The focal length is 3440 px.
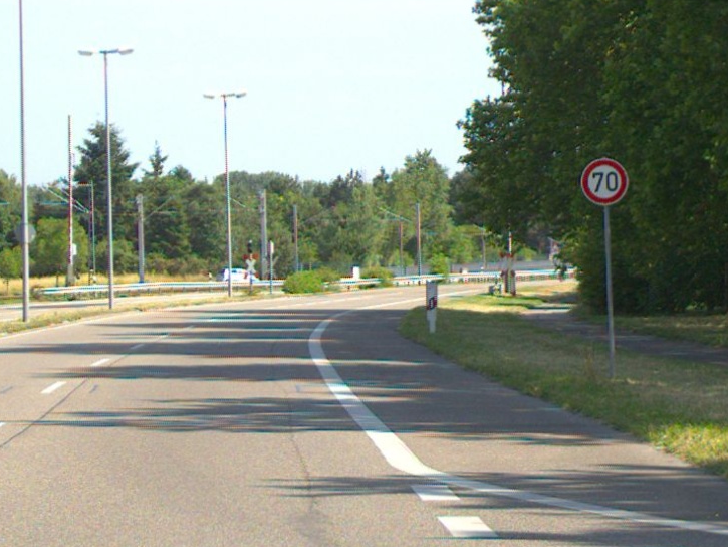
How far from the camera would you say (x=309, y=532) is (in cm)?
1983

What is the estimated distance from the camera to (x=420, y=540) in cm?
1922

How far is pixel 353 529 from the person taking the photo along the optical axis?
20.2 metres

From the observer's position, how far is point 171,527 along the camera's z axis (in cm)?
2016

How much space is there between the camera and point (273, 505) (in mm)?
22072

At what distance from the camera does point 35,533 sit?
19.5m

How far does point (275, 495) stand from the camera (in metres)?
23.1

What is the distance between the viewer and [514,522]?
20582mm
